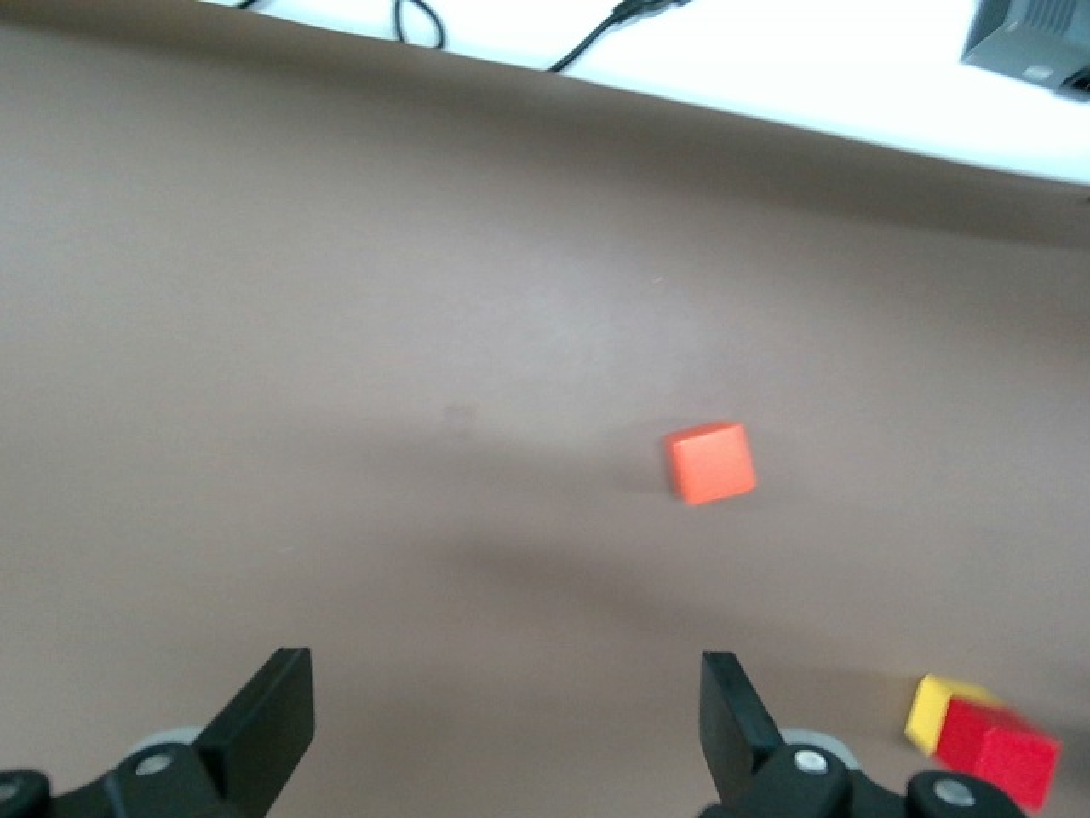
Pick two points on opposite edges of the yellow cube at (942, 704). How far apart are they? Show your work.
True span: about 6.7 cm
Endpoints: (904, 732), (972, 684)
Span in pixels = sqrt((972 - 904)^2 + (732 - 684)^2) = 83 px
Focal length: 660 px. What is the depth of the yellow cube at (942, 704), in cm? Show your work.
Distance from the camera = focal length * true span / span in pixels = 660 * 6.7 / 83 = 53.3 cm
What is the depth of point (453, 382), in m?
0.519
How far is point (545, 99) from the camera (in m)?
0.505
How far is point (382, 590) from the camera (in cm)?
52.9
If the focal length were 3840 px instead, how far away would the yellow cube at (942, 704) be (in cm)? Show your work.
Distance from the camera = focal length * true span / span in pixels = 3840 * 6.7 / 83 = 310.0 cm
